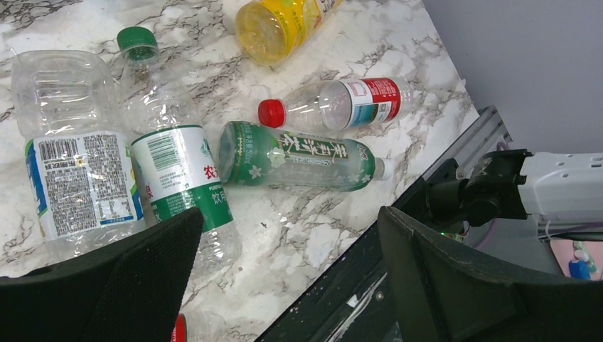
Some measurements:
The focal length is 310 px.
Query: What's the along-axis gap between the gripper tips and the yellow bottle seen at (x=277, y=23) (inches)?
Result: roughly 9.6 inches
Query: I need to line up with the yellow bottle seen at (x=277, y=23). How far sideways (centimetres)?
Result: left by 1.8 centimetres
